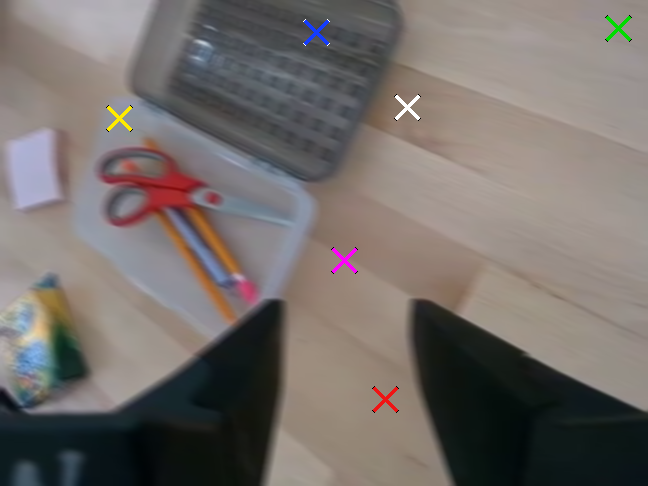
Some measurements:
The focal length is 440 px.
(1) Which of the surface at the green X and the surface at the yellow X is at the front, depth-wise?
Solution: the surface at the green X
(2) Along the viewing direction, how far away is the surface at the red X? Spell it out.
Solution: three hundred six millimetres
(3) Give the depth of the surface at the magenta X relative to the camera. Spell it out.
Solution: three hundred twenty-two millimetres
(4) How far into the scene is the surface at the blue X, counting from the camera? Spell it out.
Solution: three hundred thirty-two millimetres
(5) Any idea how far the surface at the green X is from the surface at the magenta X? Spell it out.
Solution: two hundred nineteen millimetres
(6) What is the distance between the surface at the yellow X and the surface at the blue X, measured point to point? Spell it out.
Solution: two hundred thirteen millimetres
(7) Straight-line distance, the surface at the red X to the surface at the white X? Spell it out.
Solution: two hundred five millimetres
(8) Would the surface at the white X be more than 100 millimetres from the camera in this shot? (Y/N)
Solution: Y
